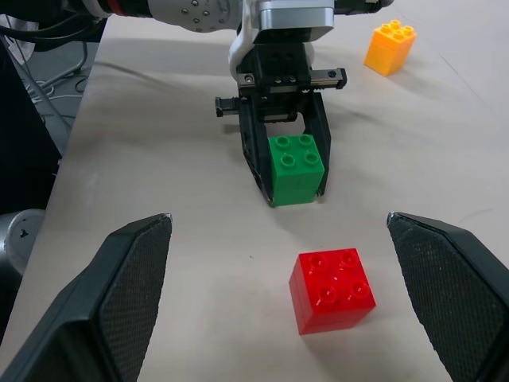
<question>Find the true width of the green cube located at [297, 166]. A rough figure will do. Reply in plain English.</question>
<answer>Just about 32 mm.</answer>
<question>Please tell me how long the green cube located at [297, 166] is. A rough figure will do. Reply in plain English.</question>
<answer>Roughly 45 mm.</answer>
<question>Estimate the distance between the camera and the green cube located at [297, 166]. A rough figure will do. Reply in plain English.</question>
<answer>195 mm, roughly.</answer>
